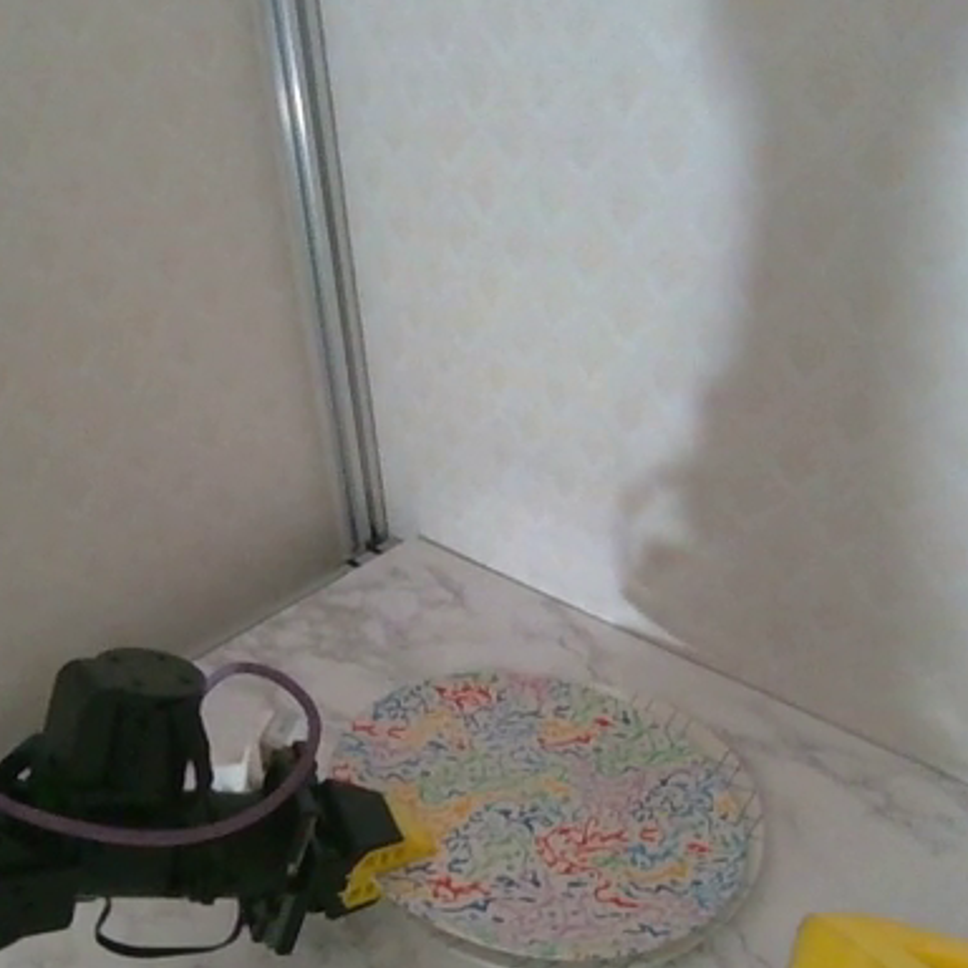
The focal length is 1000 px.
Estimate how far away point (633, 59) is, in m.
0.572
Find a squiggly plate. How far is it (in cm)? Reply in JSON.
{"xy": [593, 820], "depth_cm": 61.8}
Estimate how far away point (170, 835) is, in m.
0.471
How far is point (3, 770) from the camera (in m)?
0.482
